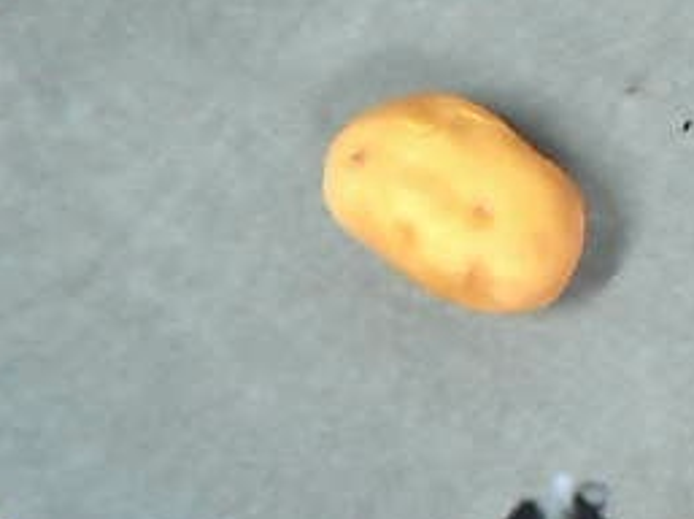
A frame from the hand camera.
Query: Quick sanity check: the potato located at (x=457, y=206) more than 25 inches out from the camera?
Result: no
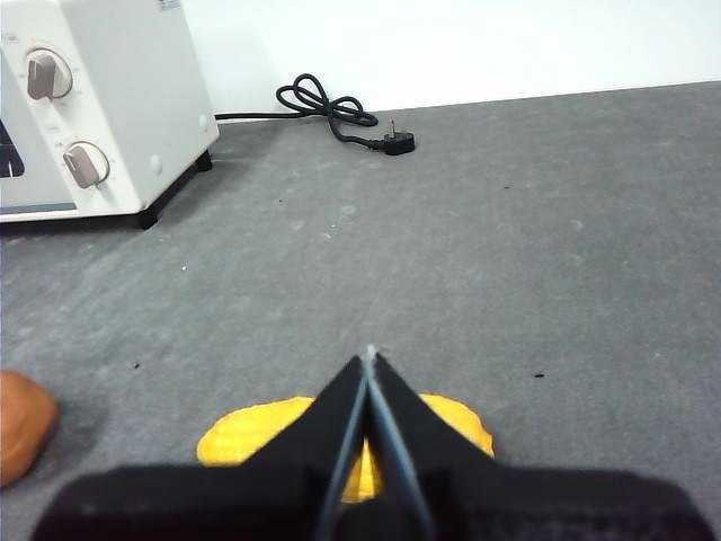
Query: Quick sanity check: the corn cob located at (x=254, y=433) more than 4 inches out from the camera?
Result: yes
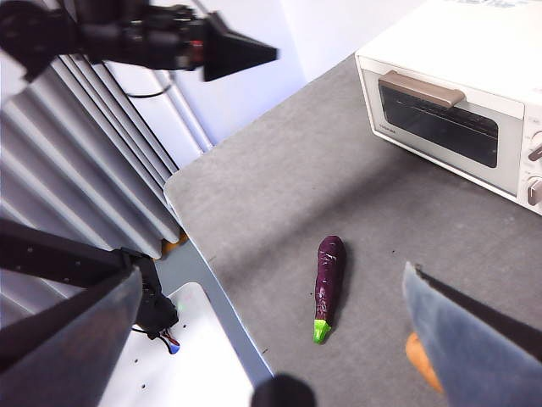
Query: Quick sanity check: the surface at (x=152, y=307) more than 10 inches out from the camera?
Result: yes
